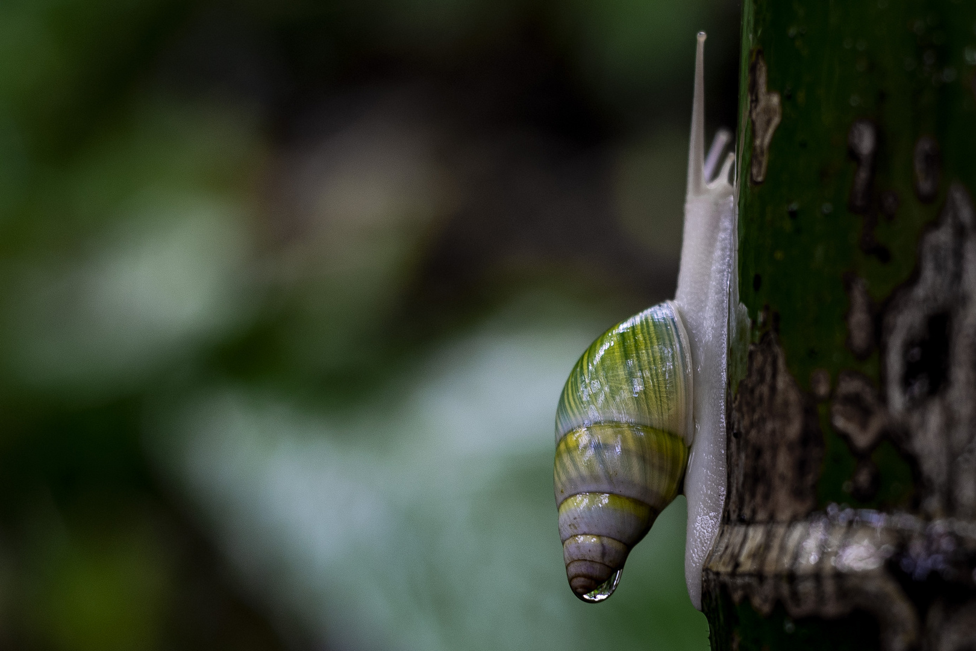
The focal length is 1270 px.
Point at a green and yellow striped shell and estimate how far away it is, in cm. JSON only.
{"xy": [621, 444], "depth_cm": 16.2}
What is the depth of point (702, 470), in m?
0.16
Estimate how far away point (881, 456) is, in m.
0.11
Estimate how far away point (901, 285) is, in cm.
11.1
